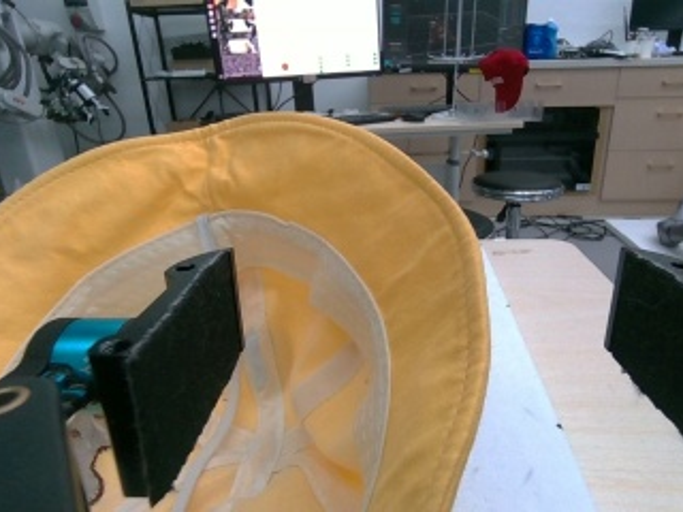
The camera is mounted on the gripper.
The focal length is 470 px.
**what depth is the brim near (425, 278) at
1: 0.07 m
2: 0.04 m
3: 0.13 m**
3

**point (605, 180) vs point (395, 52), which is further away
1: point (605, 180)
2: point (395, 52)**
1

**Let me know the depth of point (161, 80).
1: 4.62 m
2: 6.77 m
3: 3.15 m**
3

